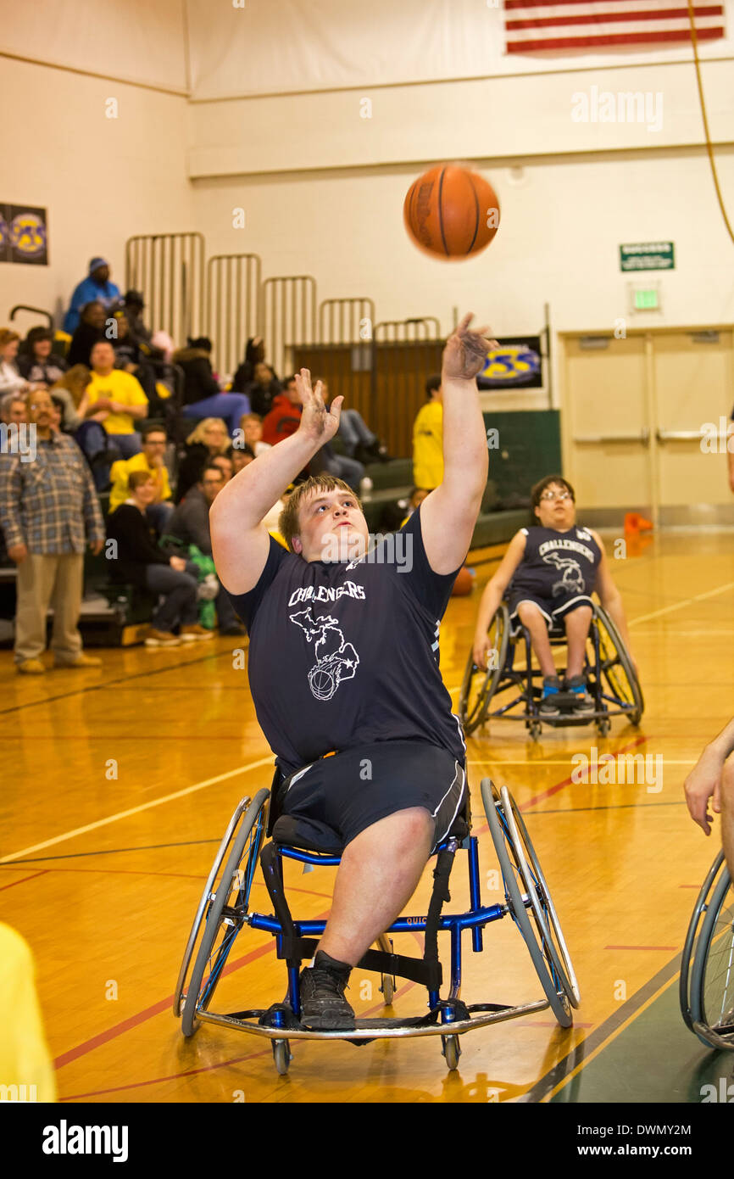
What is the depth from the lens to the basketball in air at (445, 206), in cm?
417.2
